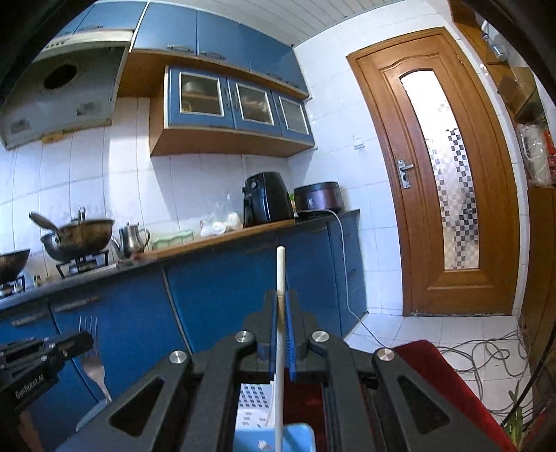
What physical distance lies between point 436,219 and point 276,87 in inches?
53.30

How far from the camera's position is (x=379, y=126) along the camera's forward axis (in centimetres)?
112.9

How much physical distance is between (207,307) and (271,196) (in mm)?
672

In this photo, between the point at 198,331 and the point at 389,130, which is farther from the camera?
the point at 389,130

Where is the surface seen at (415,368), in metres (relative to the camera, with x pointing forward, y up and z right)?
(0.244, -0.204, 0.219)

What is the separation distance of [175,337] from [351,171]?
139.5 centimetres

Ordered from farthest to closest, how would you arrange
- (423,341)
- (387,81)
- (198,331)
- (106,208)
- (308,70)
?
(308,70), (387,81), (106,208), (198,331), (423,341)

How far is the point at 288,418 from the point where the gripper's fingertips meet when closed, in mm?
229

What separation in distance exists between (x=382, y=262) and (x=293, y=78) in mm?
1504

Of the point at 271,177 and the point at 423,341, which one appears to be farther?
the point at 271,177

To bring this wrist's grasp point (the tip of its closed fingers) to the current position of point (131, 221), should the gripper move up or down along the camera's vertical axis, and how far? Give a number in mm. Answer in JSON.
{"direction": "up", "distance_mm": 135}

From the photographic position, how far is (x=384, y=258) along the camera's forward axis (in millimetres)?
1332

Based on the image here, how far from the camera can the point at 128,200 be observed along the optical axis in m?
0.867

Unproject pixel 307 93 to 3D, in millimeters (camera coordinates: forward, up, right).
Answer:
(1373, 1162, 224)

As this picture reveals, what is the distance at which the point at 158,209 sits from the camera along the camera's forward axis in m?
0.986

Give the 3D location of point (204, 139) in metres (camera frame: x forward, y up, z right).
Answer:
(0.988, 0.536, -0.395)

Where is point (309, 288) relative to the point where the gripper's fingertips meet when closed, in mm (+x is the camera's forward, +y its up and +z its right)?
(864, -188, 147)

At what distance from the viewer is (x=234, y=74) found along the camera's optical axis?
96.1 centimetres

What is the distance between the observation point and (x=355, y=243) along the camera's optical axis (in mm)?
1369

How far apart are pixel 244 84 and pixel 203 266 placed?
1113 mm

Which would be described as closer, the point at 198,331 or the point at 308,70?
the point at 198,331

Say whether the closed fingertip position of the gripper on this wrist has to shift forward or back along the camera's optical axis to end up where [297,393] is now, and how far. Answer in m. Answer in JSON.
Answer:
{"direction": "forward", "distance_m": 0.142}

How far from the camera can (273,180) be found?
3.674ft

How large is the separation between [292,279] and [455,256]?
104.3 cm

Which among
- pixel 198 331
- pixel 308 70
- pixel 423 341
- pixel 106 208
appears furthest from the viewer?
pixel 308 70

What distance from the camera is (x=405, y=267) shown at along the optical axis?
1.229 metres

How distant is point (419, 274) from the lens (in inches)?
45.80
